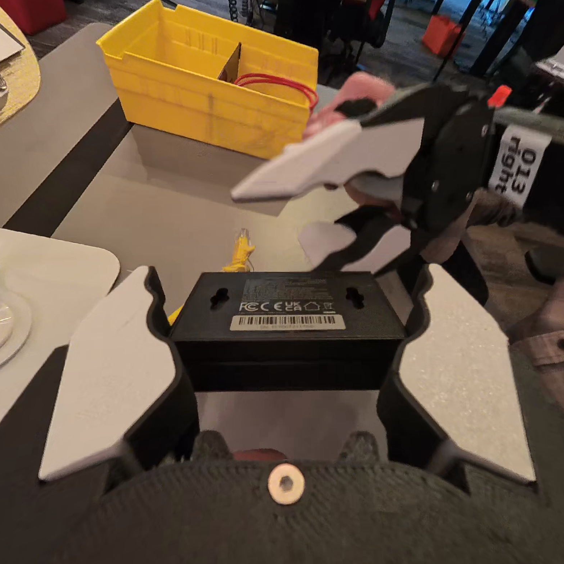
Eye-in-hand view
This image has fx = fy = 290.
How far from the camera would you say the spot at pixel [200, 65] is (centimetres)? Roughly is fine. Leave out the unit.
55
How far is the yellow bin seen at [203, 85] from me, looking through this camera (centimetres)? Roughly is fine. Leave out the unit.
39
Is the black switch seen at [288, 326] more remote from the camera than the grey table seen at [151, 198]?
no
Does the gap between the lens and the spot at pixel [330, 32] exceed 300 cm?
no
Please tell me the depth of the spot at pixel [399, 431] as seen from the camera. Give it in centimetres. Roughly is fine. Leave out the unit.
7
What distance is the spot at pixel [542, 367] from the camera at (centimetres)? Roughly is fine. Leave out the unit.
31
